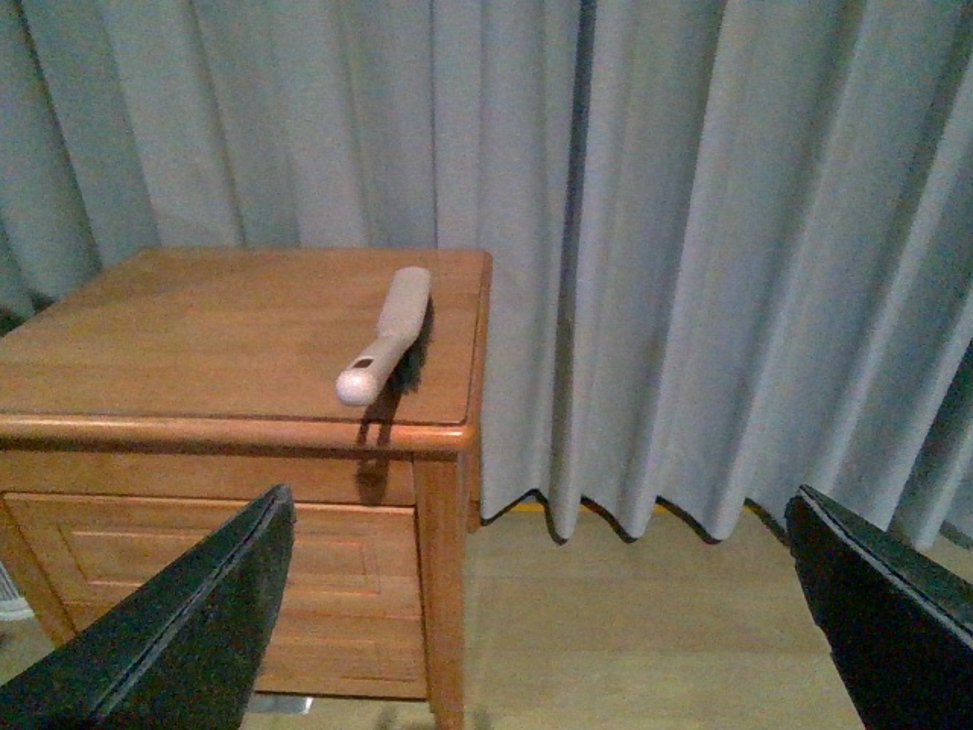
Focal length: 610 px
- the long pale handle at column 359, row 384 side-to-side offset from the jaws: 9 centimeters to the left
- remaining end effector advance to the long pale handle at column 359, row 384: 24 centimeters
